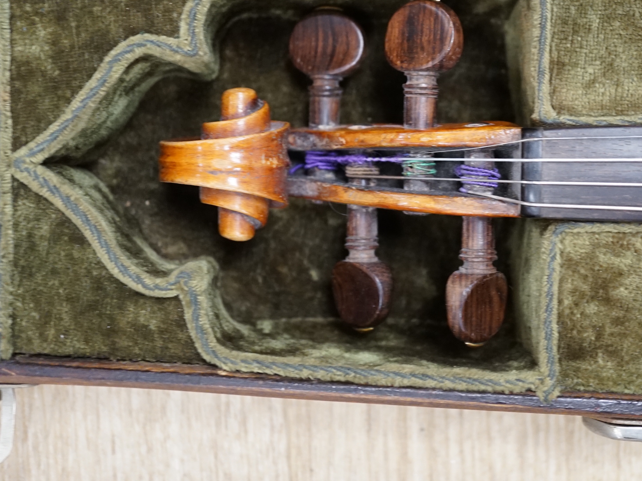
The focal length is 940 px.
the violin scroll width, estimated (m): 0.04
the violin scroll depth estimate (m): 0.26
